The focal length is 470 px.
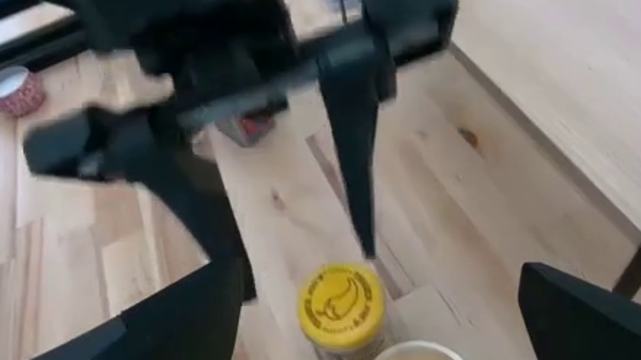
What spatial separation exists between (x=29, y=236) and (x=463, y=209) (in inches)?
16.90

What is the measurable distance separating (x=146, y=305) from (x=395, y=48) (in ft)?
0.54

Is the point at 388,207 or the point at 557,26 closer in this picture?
the point at 557,26

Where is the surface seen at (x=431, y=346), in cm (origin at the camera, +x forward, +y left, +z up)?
(22.8, -5.5, -8.2)

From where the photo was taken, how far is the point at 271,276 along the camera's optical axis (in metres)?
0.40

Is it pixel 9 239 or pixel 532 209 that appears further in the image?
pixel 9 239

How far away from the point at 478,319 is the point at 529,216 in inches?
3.90

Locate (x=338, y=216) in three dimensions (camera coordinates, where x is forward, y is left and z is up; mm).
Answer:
(418, -17, -33)

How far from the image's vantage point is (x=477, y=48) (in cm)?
29.2

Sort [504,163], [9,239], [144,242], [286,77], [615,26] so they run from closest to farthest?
[286,77] < [615,26] < [504,163] < [144,242] < [9,239]

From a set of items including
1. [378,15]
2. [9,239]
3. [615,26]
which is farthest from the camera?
[9,239]

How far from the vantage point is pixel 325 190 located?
0.44 metres

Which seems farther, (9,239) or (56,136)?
(9,239)

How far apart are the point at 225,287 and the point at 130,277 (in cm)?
37.8

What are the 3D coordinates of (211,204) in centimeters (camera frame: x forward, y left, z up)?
(20.0, 4.5, -1.1)

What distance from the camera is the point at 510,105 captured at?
0.866 feet

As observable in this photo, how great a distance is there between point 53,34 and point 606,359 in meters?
0.78

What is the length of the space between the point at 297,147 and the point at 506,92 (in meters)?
0.25

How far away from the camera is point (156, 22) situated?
146 millimetres

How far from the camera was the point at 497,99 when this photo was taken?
0.903 feet

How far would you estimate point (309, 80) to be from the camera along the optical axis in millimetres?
216

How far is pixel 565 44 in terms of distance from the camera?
0.28m

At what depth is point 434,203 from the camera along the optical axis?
0.40 metres
